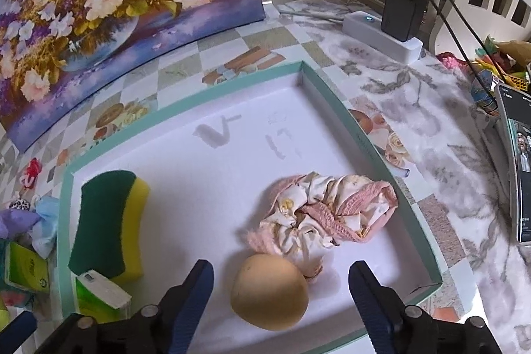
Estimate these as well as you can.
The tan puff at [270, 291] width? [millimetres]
That'd be about 46 millimetres.
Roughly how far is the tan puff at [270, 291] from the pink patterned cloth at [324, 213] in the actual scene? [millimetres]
Close to 59 millimetres.
